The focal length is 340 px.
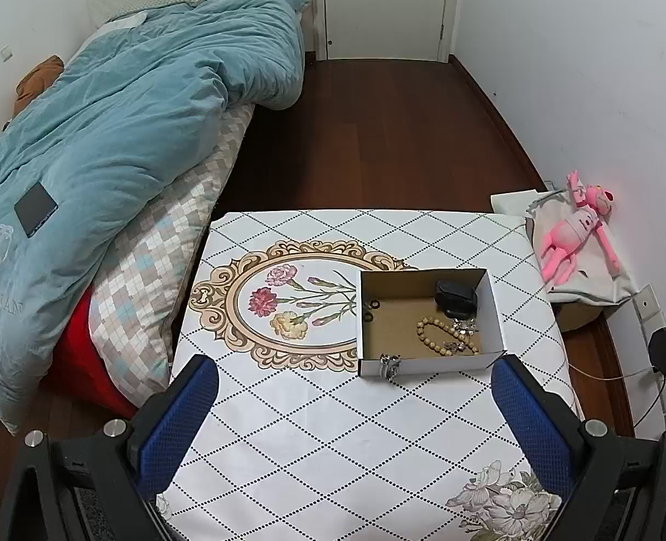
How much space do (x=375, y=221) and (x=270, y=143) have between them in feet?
3.469

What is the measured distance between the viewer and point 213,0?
1.411 meters

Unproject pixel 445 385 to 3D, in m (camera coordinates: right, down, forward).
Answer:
(0.146, 0.152, 0.403)

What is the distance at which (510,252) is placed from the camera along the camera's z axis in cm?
51.3

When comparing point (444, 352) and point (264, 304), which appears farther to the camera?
point (264, 304)

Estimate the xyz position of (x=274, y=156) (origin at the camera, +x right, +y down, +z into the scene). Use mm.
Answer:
(-259, -491, 1375)

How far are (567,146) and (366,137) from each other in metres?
0.862

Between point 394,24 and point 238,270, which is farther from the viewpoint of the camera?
point 394,24

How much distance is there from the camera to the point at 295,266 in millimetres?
520

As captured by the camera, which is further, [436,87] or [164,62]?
[436,87]

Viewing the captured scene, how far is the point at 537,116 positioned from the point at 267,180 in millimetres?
1147

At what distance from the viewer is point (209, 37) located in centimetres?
93.4

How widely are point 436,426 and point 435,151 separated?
1.255m

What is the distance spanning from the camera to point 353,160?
1.335m

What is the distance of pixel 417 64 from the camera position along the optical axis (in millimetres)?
1931

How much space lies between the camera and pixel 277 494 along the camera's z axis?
33.6cm

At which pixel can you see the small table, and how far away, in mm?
(328, 440), 375 mm

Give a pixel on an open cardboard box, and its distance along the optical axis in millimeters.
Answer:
(432, 368), 395 millimeters

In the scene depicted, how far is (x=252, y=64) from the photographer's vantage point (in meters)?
0.741
